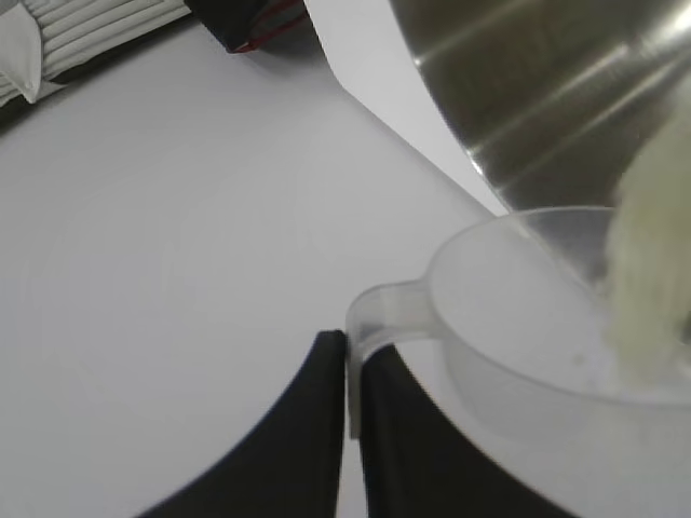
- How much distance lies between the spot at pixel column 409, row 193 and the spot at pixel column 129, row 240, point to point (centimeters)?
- 31 cm
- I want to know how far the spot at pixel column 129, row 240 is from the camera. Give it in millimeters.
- 607 mm
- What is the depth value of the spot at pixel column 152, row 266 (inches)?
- 23 in
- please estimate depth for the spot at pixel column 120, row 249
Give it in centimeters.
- 60 cm
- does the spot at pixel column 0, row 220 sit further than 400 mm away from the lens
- Yes
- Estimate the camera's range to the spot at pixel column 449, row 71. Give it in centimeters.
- 20 cm
